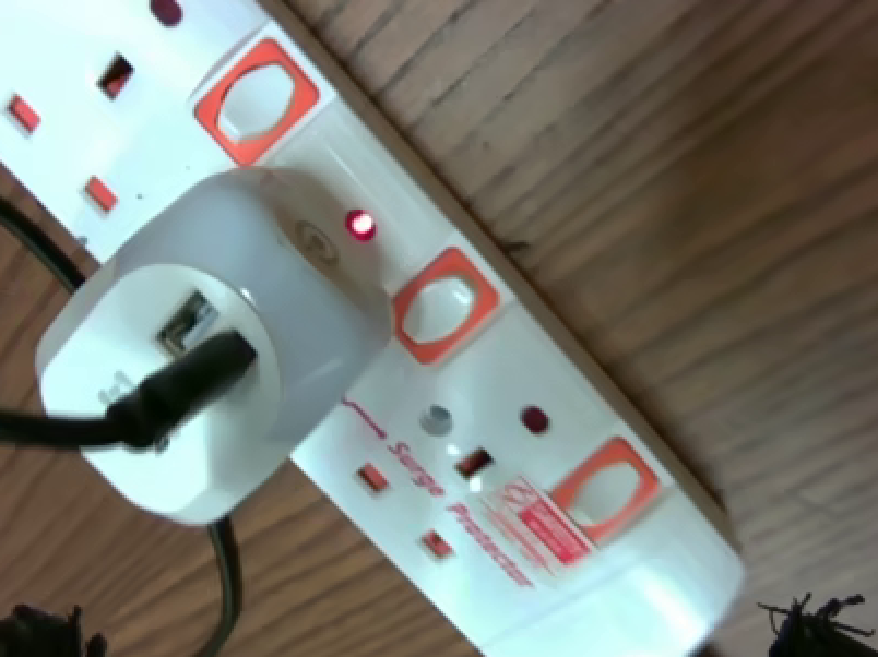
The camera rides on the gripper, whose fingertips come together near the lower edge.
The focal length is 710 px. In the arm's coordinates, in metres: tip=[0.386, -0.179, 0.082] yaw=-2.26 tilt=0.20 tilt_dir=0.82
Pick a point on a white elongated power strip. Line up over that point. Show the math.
White elongated power strip: pixel (494, 466)
Where the gripper would land: (488, 431)
Offset right in the image: about 0.001 m
Offset up in the image: about -0.008 m
Image right, in the arm's axes = (cos(yaw), sin(yaw)) = (cos(-2.26), sin(-2.26)) = (-0.636, -0.772)
Image up, in the arm's axes = (-sin(yaw), cos(yaw)) = (0.772, -0.636)
Move = offset right * image right + offset up * image up = 0.001 * (-0.636, -0.772) + (-0.008) * (0.772, -0.636) = (-0.007, 0.004) m
Goal = tip + move = (0.386, -0.179) + (-0.007, 0.004) = (0.379, -0.175) m
Length of the move = sqrt((-0.007)^2 + 0.004^2) = 0.008 m
Lined up to begin with (within 0.02 m)? 0.008 < 0.02, so yes
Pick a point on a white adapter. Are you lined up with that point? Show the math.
White adapter: pixel (243, 260)
Where the gripper would land: (488, 431)
Offset right in the image: about -0.037 m
Offset up in the image: about 0.043 m
Image right, in the arm's axes = (cos(yaw), sin(yaw)) = (cos(-2.26), sin(-2.26)) = (-0.636, -0.772)
Image up, in the arm's axes = (-sin(yaw), cos(yaw)) = (0.772, -0.636)
Move = offset right * image right + offset up * image up = -0.037 * (-0.636, -0.772) + 0.043 * (0.772, -0.636) = (0.057, 0.001) m
Goal = tip + move = (0.386, -0.179) + (0.057, 0.001) = (0.443, -0.178) m
Length of the move = sqrt(0.057^2 + 0.001^2) = 0.057 m
Lined up (within 0.02 m)? 0.057 >= 0.02, so no
